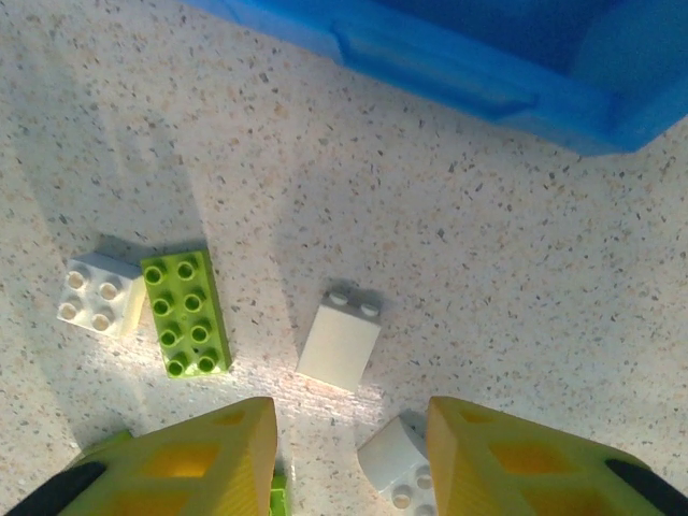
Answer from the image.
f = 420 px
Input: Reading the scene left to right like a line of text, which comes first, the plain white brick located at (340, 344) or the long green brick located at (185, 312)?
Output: the long green brick
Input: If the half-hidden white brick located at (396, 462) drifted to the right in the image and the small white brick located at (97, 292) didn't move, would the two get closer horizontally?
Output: no
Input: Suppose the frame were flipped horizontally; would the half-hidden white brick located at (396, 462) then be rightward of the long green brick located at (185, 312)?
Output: no
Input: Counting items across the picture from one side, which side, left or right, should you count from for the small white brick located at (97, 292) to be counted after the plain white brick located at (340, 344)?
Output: right
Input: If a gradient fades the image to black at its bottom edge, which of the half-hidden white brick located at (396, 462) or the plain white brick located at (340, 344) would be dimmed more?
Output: the half-hidden white brick
